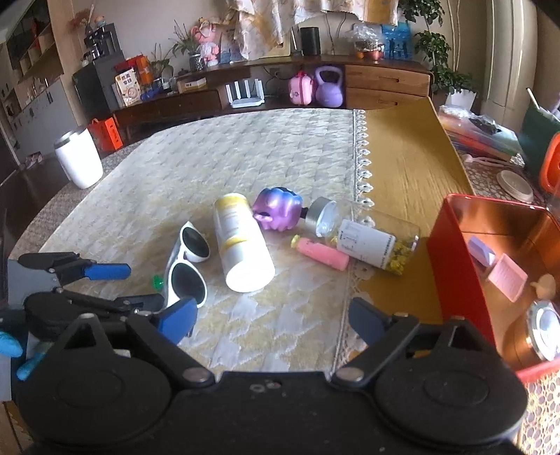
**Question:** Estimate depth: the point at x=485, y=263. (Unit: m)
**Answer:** 0.205 metres

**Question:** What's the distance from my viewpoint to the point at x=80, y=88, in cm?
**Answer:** 172.7 centimetres

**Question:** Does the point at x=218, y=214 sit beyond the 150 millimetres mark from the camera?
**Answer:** yep

